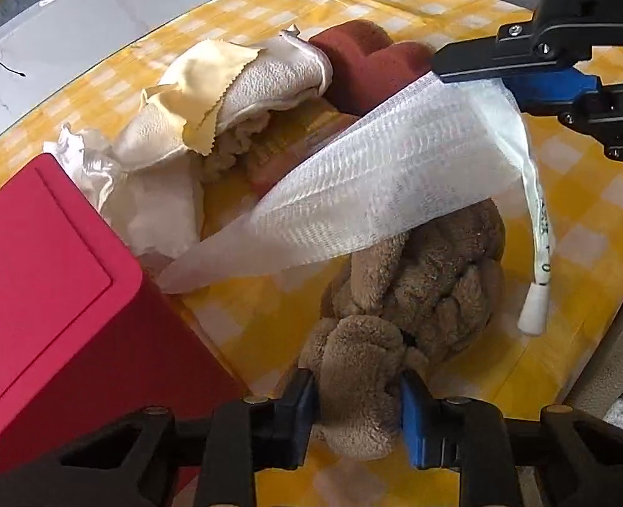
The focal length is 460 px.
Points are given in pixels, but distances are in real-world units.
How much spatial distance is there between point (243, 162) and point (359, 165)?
5.81 inches

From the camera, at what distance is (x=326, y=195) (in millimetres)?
176

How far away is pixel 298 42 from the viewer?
0.284 metres

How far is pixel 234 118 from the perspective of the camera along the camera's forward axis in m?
0.246

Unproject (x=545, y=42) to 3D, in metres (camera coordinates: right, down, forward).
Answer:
(0.072, -0.068, 0.123)

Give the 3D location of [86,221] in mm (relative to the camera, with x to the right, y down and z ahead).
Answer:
(-74, -11, 139)

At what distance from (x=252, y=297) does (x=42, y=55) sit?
1.544 metres

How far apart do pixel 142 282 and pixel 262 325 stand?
0.121 m

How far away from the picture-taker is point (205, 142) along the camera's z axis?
233 millimetres

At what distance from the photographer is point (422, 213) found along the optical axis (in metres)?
0.166

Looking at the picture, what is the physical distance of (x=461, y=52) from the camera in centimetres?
14.9

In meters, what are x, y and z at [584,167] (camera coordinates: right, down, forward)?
(0.179, -0.059, 0.267)

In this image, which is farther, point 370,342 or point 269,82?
point 269,82

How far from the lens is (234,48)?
291 millimetres

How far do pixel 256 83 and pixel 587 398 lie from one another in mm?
249

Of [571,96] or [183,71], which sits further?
[183,71]

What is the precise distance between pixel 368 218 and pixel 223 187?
15.8 cm

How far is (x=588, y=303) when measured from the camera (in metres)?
0.212

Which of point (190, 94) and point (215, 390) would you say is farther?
point (190, 94)

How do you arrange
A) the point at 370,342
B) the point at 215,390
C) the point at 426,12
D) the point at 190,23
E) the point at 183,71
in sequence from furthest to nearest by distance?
the point at 190,23
the point at 426,12
the point at 183,71
the point at 215,390
the point at 370,342

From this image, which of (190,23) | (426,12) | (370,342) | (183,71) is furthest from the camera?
(190,23)

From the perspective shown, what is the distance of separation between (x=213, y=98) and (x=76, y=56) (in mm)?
1502

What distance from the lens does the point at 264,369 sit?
222 millimetres
